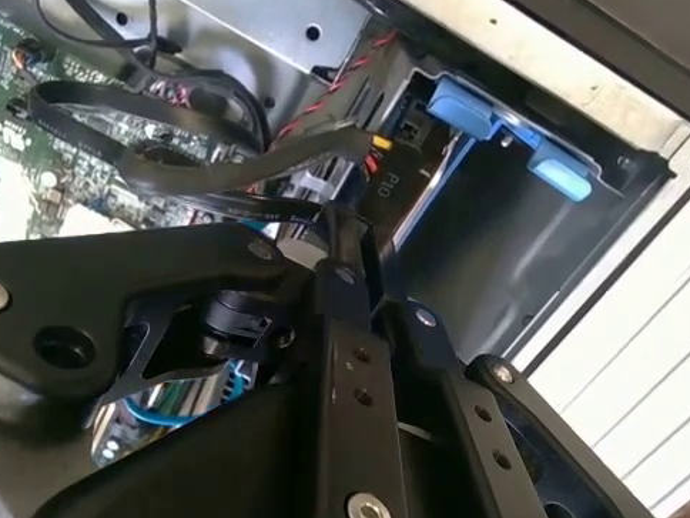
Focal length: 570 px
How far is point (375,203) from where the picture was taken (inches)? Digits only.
6.2

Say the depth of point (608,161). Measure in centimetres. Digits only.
15.0

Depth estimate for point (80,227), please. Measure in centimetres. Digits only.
31.0

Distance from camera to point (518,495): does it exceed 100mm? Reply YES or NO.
NO

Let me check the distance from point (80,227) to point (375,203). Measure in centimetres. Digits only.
21.8

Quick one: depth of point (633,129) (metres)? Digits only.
0.134

